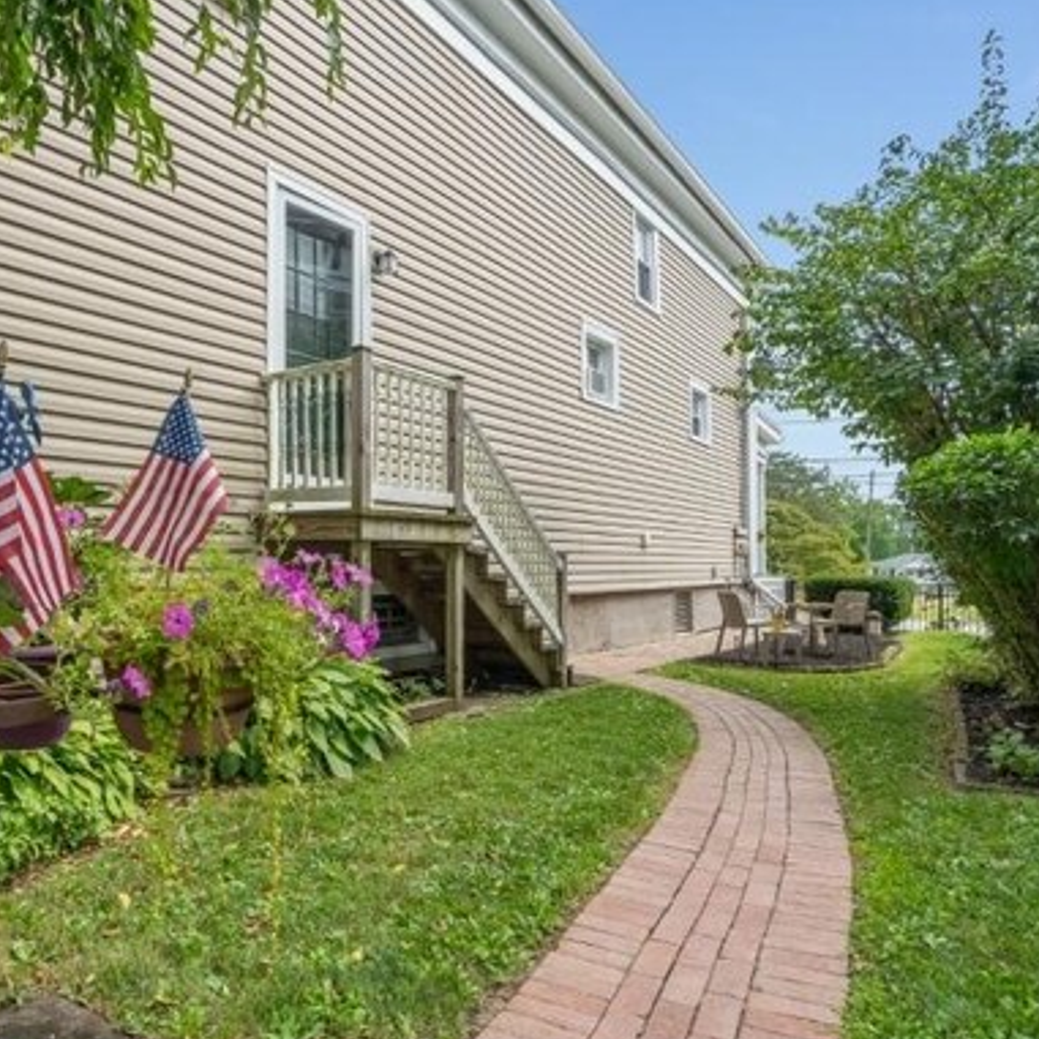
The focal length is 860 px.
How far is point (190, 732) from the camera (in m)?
2.162
